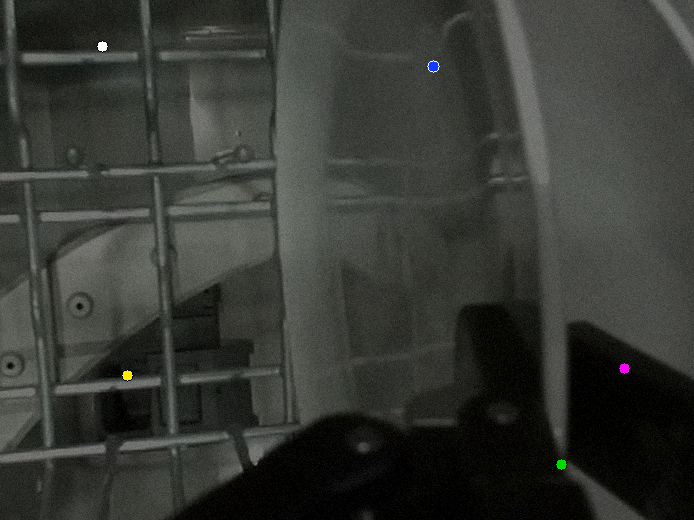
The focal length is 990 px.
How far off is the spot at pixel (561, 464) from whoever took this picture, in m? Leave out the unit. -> 0.111
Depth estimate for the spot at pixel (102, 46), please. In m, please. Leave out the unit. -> 0.709
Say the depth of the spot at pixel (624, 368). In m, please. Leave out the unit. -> 0.144
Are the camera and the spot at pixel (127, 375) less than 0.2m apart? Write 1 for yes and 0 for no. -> 0
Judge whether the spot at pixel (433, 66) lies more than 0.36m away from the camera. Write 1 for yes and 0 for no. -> 0
